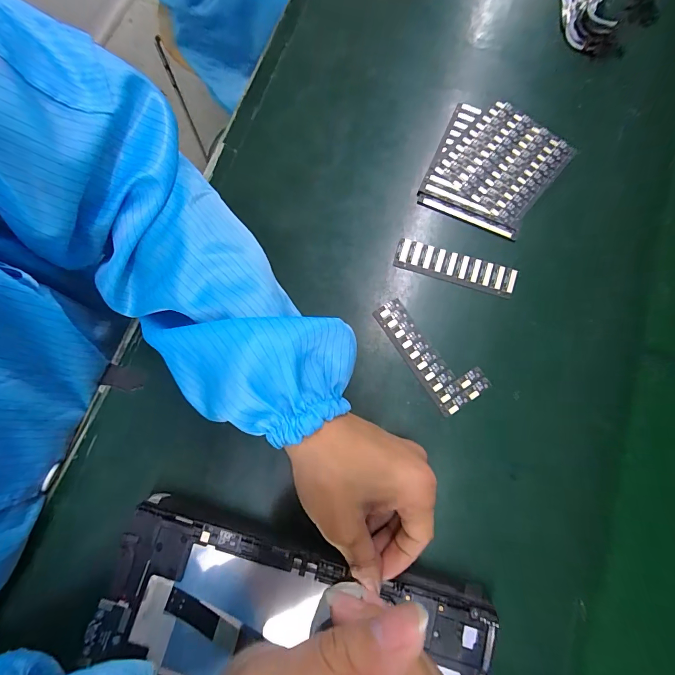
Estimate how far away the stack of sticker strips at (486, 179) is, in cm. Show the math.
Endpoints: (511, 104), (459, 219)
Real span ≈ 11.3 cm
Span in the image = √((511 - 459)² + (219 - 104)²) = 126 px
Focal length ≈ 360 px
Distance from the camera = focal length · real span / span in the image = 360 · 11.3 / 126 = 32.3 cm
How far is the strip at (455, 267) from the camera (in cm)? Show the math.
Endpoints: (395, 251), (515, 284)
Real span ≈ 10.4 cm
Span in the image = √((515 - 395)² + (284 - 251)²) = 124 px
Distance from the camera = focal length · real span / span in the image = 360 · 10.4 / 124 = 30.2 cm
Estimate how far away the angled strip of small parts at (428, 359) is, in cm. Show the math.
Endpoints: (395, 298), (468, 402)
Real span ≈ 10.1 cm
Span in the image = √((468 - 395)² + (402 - 298)²) = 127 px
Distance from the camera = focal length · real span / span in the image = 360 · 10.1 / 127 = 28.6 cm
